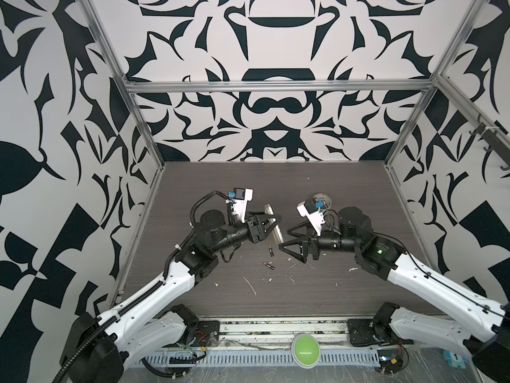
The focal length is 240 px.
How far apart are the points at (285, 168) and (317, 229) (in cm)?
65.8
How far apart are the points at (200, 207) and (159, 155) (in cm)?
84.1
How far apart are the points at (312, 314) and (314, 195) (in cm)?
46.3
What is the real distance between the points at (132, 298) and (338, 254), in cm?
71.5
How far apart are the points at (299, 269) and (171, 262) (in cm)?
50.1
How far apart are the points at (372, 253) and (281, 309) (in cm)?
41.4
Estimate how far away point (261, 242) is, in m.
0.942
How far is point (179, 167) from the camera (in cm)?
122.5
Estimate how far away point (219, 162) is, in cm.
123.3
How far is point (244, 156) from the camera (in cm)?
124.7
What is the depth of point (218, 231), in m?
0.552
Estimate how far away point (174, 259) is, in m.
0.553
